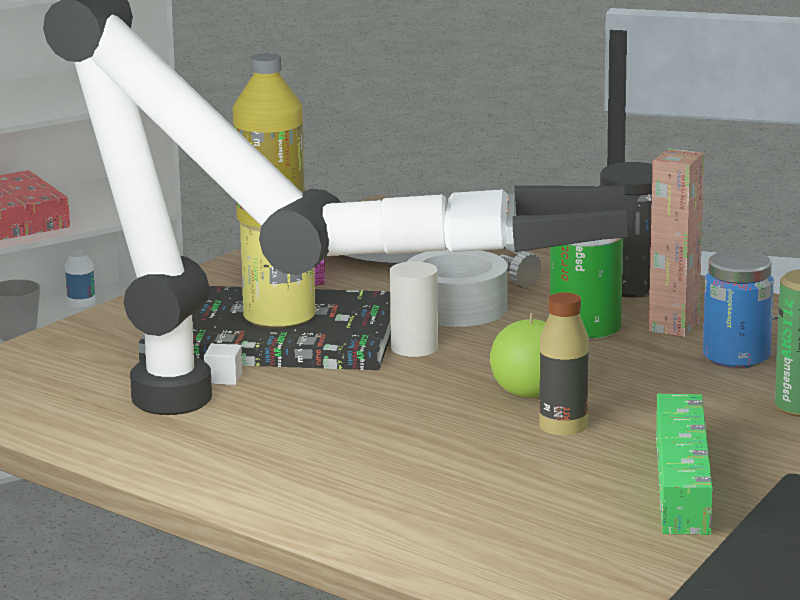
- farther from camera: the surface at x=788, y=542 than the cube at x=224, y=363? Format: JSON
- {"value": false}
- farther from camera: the bolt at x=523, y=269 than the bottle at x=564, y=367? Format: JSON
- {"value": true}
- farther from camera: the surface at x=168, y=30 than the surface at x=228, y=319? Format: JSON
- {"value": true}
